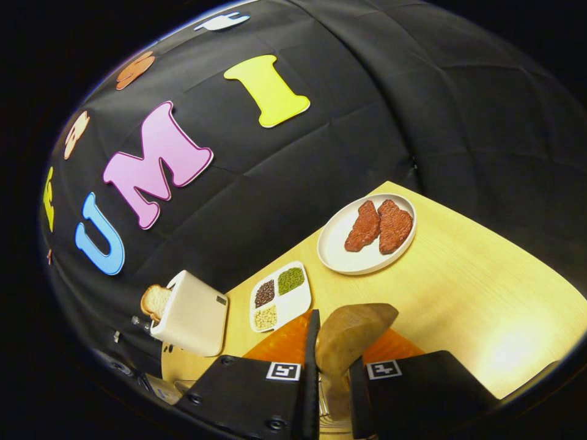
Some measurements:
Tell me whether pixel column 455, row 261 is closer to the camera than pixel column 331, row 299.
Yep.
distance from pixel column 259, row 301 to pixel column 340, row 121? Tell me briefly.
601 millimetres or so.
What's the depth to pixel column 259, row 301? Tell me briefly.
Around 388 millimetres.
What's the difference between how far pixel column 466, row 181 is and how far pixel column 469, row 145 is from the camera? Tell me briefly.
83 millimetres.
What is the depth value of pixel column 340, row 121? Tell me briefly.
Roughly 527 millimetres.
